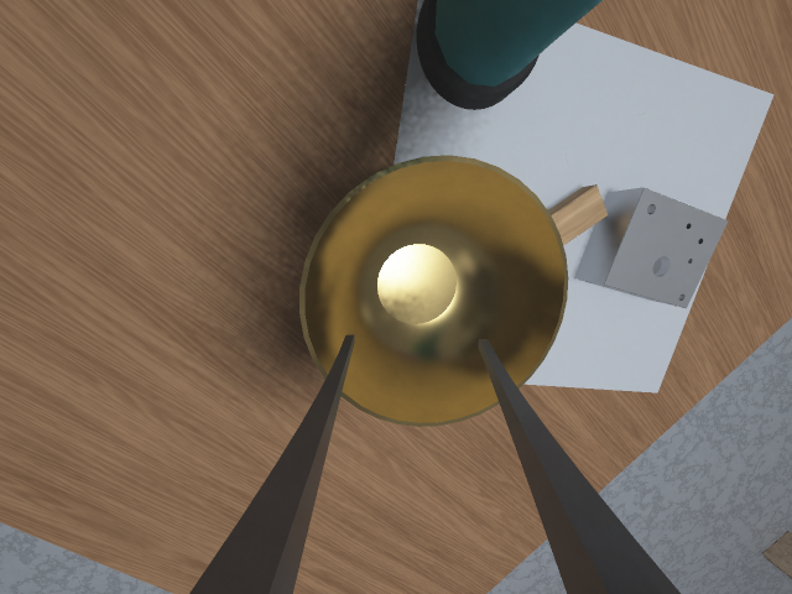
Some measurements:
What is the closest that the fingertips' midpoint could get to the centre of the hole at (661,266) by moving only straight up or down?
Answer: 24 centimetres
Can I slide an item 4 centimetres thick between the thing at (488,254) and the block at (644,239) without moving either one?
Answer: yes
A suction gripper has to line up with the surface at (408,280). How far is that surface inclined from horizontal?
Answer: 0 deg
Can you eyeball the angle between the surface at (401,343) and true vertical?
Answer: 51 deg
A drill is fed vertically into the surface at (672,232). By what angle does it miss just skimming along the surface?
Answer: 90 deg
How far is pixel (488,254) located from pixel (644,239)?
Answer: 13 centimetres
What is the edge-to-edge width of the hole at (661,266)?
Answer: 2 centimetres
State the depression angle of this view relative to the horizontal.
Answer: 74 deg
